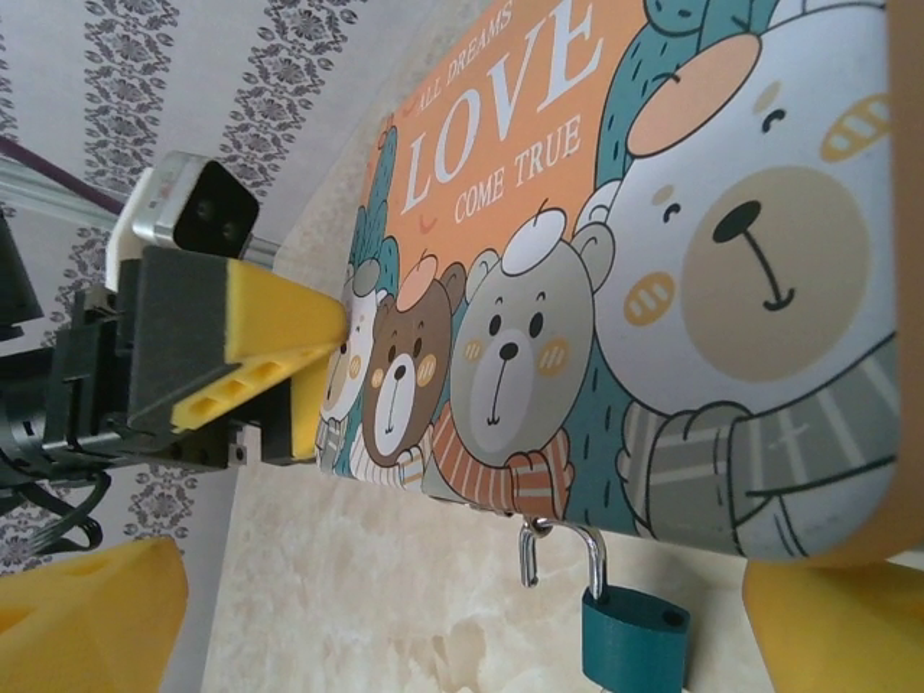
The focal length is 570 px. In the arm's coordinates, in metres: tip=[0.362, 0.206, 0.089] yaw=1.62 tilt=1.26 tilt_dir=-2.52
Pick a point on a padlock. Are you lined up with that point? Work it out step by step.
Padlock: pixel (635, 643)
Spot straight below the gripper: (498, 569)
Offset right in the image ≈ -0.020 m (measured in the arm's xy plane; from this camera angle, the point appears right of the landing spot)
Offset up in the image ≈ -0.012 m
Image right, in the arm's axes = (cos(yaw), sin(yaw)) = (cos(1.62), sin(1.62)) = (-0.049, 0.999)
Image up, in the arm's axes = (-sin(yaw), cos(yaw)) = (-0.999, -0.049)
Move = offset right × image right + offset up × image up = -0.020 × (-0.049, 0.999) + (-0.012) × (-0.999, -0.049) = (0.013, -0.019) m
Target = tip + move = (0.362, 0.206) + (0.013, -0.019) = (0.375, 0.187) m
Distance to move = √(0.013² + (-0.019)²) = 0.023 m
Lined up (within 0.02 m)? 0.023 ≥ 0.02, so no
